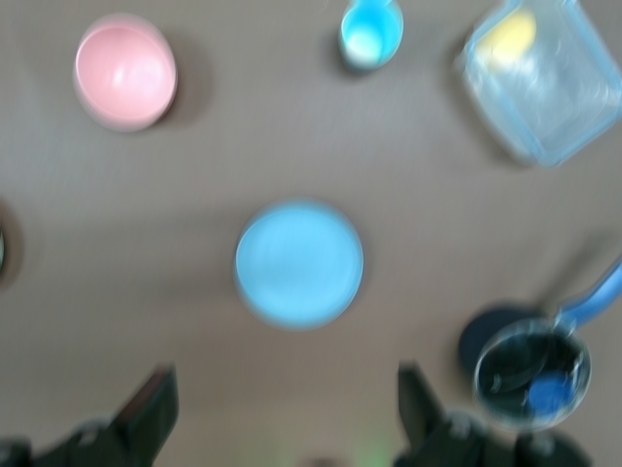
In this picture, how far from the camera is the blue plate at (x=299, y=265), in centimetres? 61
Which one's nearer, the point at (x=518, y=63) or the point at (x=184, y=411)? point at (x=518, y=63)
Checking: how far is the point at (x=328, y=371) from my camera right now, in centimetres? 65
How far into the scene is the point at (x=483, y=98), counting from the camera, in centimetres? 50
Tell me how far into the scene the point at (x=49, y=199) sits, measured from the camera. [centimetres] 60
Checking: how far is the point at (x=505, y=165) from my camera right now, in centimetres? 57
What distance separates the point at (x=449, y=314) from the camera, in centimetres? 63
